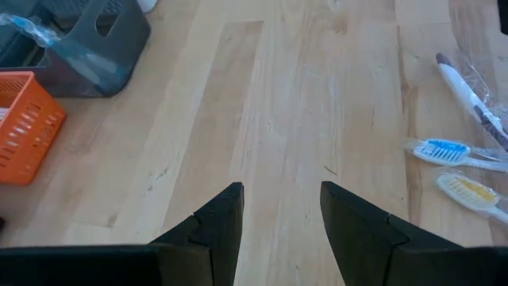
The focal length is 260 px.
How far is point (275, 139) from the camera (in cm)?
22.9
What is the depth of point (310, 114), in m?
0.233
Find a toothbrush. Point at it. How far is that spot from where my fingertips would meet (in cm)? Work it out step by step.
Where the fingertips would meet: pixel (279, 190), depth ≈ 11.0 cm
Toothbrush: pixel (475, 195), depth ≈ 17.8 cm
Ahead = object depth − fingertip depth = 17.8 − 11.0 = 6.8 cm
Right of the fingertips ≈ 14.3 cm
Down from the fingertips ≈ 1.6 cm
Total distance = √(ahead² + right² + down²) = √(6.8² + 14.3² + 1.6²) = 15.9 cm
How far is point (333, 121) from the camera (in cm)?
22.5
